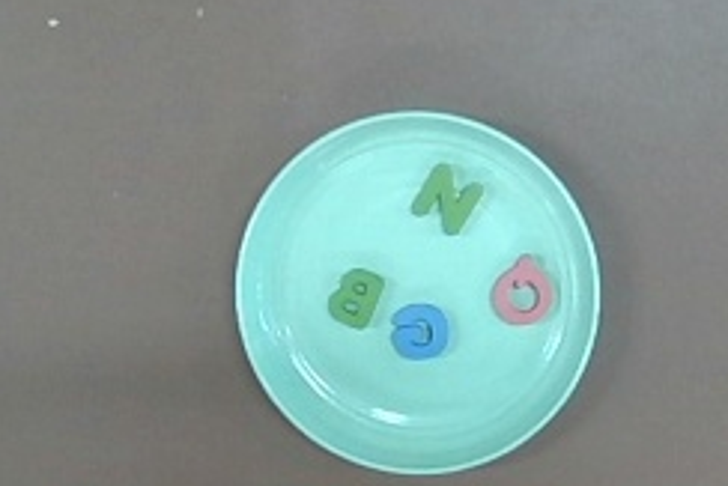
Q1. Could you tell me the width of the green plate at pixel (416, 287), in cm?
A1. About 19.7 centimeters.

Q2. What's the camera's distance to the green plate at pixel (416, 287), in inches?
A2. About 25.6 inches.

